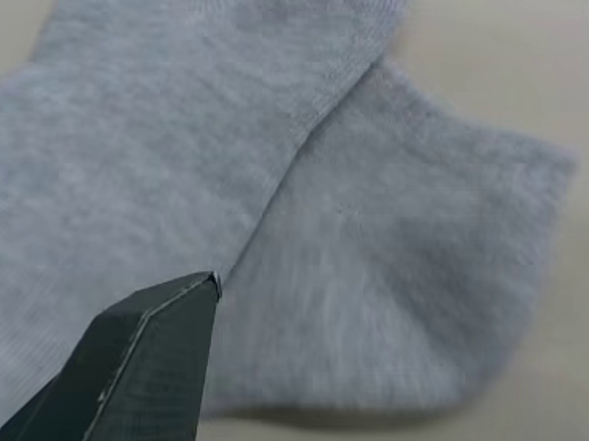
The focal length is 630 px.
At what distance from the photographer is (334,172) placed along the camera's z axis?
5.44 inches

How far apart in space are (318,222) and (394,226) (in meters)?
0.02

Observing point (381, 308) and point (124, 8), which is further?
point (124, 8)

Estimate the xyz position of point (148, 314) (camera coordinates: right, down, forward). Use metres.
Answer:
(-0.017, 0.011, 0.076)

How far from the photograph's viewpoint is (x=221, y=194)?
14.1 cm

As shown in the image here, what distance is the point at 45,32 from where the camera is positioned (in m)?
0.18

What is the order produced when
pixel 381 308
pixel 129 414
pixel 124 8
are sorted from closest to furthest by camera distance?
pixel 129 414 → pixel 381 308 → pixel 124 8

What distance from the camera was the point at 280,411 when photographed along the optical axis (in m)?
0.12

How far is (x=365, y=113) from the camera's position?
0.461 feet

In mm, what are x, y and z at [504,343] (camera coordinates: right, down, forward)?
(38, 22, 110)

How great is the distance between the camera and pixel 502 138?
0.13 m

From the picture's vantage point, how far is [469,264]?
0.389 ft

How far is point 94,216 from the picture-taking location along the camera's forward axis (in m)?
0.14

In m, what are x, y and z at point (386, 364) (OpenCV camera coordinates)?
(0.018, 0.027, 0.117)

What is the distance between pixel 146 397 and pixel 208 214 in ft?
0.23

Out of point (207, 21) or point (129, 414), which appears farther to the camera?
point (207, 21)

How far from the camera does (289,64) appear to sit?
150 mm

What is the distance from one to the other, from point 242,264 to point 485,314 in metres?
0.05

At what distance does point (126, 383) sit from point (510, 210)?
0.270 feet

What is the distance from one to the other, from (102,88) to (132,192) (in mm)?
34

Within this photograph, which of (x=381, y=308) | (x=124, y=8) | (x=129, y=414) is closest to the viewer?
(x=129, y=414)
